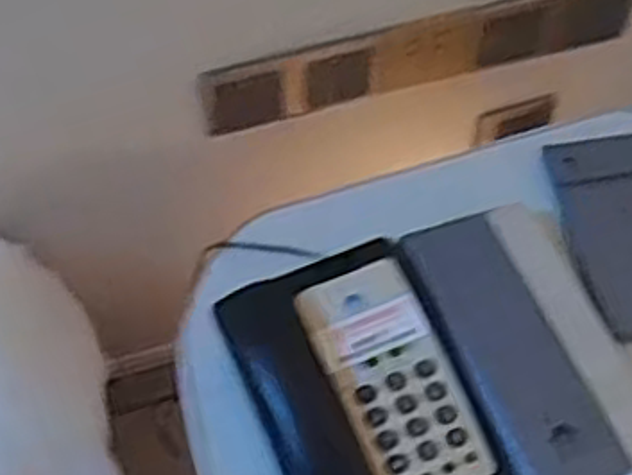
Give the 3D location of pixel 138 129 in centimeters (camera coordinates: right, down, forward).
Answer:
(-18.3, -11.0, 104.2)

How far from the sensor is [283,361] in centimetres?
73.3

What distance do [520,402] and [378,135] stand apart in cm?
43.5

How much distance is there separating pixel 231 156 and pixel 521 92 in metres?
0.33

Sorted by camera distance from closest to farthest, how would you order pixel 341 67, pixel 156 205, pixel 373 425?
pixel 373 425 < pixel 341 67 < pixel 156 205

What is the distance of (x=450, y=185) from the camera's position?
0.91 meters

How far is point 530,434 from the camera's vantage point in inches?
28.96

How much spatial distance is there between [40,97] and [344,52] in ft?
0.97

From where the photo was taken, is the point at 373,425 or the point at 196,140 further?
the point at 196,140

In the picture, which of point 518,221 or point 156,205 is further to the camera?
point 156,205

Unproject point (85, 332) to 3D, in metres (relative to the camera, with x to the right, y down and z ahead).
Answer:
(-0.249, 0.102, 1.086)

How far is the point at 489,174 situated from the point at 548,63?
27.0 centimetres

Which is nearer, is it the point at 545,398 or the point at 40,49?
the point at 545,398

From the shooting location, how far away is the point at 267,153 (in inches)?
42.65

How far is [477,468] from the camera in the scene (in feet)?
2.40

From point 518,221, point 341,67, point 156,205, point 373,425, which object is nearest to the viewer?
point 373,425

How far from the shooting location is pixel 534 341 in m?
0.78

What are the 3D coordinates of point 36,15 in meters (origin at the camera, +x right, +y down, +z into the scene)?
(-0.264, -0.210, 0.959)

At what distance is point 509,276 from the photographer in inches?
31.89

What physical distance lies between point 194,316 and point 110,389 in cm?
39.0

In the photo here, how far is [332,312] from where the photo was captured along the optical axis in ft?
2.50

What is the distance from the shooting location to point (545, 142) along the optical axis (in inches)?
35.71

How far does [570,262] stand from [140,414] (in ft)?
1.79
